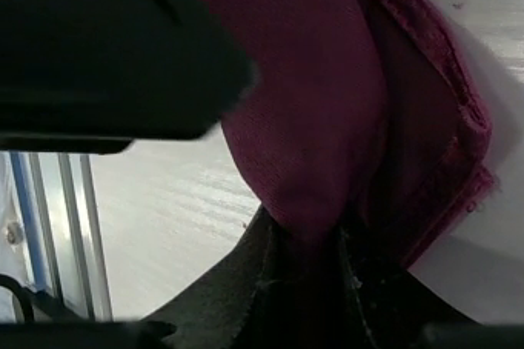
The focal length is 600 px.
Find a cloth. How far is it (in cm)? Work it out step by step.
Position in the image: (361, 120)
Edge pixels: (226, 139), (474, 90)
Size in pixels = sqrt((474 - 226)**2 + (139 - 90)**2) = 253 px
Physical size ~ 5.1 cm
Depth = focal length * physical size / size in pixels = 600 * 5.1 / 253 = 12.1 cm
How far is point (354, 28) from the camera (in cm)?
11.6
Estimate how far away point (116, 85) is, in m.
0.065
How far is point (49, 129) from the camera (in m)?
0.066
